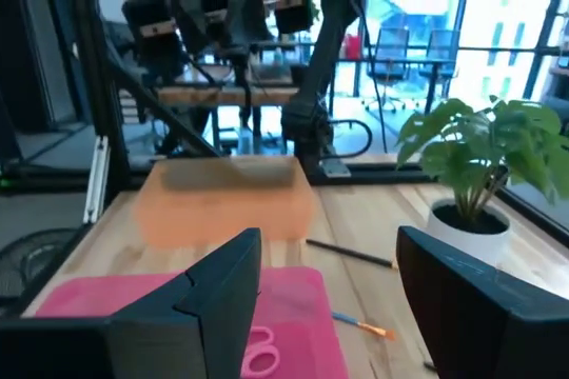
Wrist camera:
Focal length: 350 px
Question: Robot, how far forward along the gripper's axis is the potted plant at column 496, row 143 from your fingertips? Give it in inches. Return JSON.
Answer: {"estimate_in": 9.5}

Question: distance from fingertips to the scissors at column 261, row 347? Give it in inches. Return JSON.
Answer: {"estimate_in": 10.6}

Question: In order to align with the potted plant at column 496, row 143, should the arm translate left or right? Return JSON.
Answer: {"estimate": "right"}

